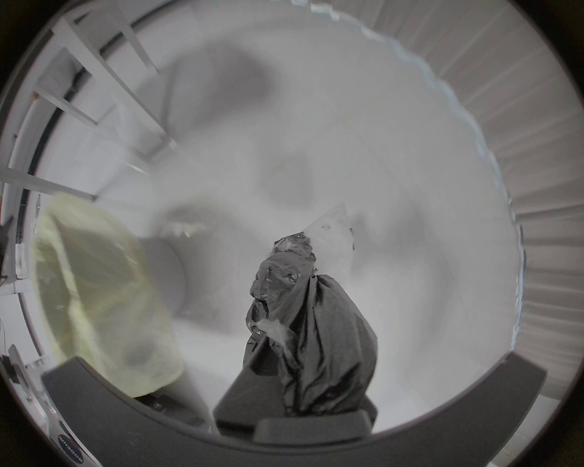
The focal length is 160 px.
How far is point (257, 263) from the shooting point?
305 millimetres

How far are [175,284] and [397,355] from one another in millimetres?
596

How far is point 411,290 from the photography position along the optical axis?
323mm

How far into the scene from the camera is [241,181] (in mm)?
302

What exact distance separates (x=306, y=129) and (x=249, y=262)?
31.1 cm

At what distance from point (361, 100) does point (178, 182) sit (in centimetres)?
50.2

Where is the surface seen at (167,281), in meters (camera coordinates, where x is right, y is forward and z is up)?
(-0.276, 0.284, -0.104)

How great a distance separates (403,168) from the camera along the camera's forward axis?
32.6 cm

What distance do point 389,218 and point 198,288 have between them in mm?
446

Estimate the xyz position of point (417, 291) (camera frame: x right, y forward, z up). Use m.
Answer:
(0.324, 0.324, -0.146)

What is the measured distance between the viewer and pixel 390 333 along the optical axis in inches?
12.49

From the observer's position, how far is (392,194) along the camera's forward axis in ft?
1.057

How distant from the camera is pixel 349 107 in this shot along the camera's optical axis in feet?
1.045

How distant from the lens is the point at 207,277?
0.295 m

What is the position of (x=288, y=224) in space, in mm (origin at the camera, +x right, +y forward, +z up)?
(-7, 307, 19)

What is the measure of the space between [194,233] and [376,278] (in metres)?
0.402

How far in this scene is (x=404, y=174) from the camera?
0.326 metres

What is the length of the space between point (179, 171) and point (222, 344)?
1.320 ft
